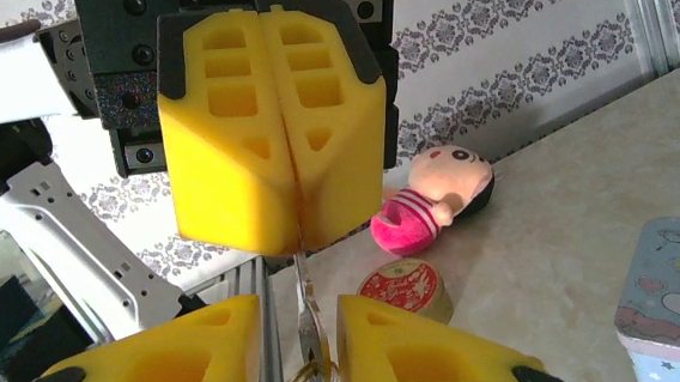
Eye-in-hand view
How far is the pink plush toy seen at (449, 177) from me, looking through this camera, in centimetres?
It's roughly 59.6 centimetres from the lens.
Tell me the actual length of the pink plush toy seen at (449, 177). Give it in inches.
It measures roughly 6.8 inches.
